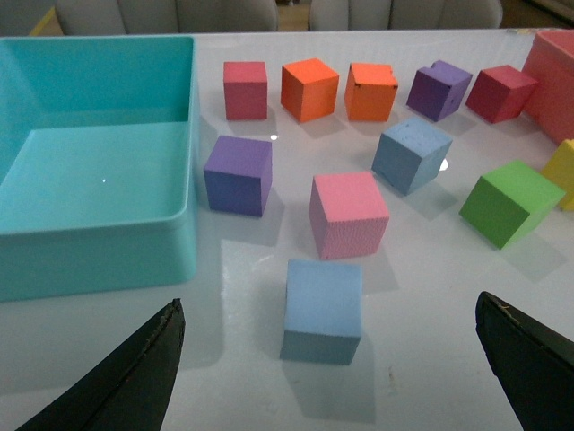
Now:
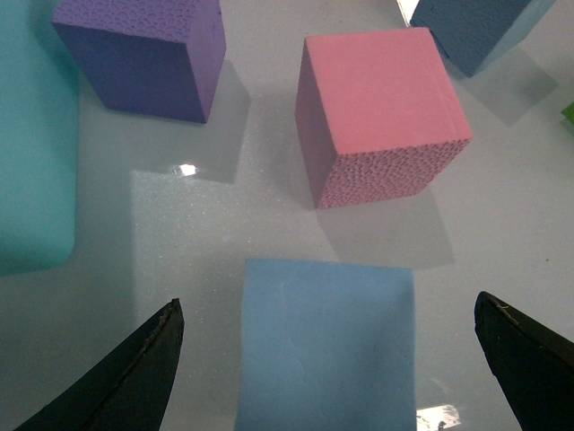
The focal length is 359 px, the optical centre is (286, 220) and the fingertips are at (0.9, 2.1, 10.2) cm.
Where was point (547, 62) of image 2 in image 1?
[452, 189]
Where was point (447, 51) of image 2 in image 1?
[392, 183]
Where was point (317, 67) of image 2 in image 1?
[319, 187]
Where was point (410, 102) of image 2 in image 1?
[361, 201]
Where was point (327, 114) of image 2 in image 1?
[323, 206]
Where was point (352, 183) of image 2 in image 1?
[337, 240]
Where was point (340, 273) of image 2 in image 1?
[330, 267]
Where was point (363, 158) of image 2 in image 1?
[340, 224]
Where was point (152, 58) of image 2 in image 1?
[243, 185]
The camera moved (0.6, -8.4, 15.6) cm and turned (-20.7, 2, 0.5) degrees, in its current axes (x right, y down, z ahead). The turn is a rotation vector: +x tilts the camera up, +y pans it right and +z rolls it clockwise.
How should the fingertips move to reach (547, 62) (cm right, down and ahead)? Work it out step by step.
In image 1: (452, 189)
Lens distortion: small
With the camera's turn undone = (452, 189) rotated by (20.7, -2, -0.5) degrees = (452, 48)
Shift in x = 452 - 547 = -95 px
Pixels from centre = 452 - 286 = 166 px
Depth = (focal length * move right - pixels from centre * move ahead) / shift = (359 * 0.6 - 166 * 15.6) / (-95) = (215.4 - 2589.6) / (-95) = -2374.2 / (-95) = 25.0 cm
Right of the camera: about 18.4 cm
Down from the camera: about -11.2 cm
From the fingertips = (right, down, depth) - fingertips = (18.4, -11.2, 25.0) - (0.9, 2.1, 10.2) = (17.5, -13.3, 14.8) cm
Between the fingers? no
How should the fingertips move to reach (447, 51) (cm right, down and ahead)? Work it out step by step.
In image 1: (392, 183)
Lens distortion: small
With the camera's turn undone = (392, 183) rotated by (20.7, -2, -0.5) degrees = (388, 40)
Shift in x = 388 - 447 = -59 px
Pixels from centre = 388 - 286 = 102 px
Depth = (focal length * move right - pixels from centre * move ahead) / shift = (359 * 0.6 - 102 * 15.6) / (-59) = (215.4 - 1591.2) / (-59) = -1375.8 / (-59) = 23.3 cm
Right of the camera = (x - centre x) * depth / focal length = (447 - 286) * 23.3 / 359 = 10.4 cm
Down from the camera = (y - centre y) * depth / focal length = (51 - 220) * 23.3 / 359 = -11.0 cm
From the fingertips = (right, down, depth) - fingertips = (10.4, -11.0, 23.3) - (0.9, 2.1, 10.2) = (9.5, -13.1, 13.1) cm
Between the fingers? no
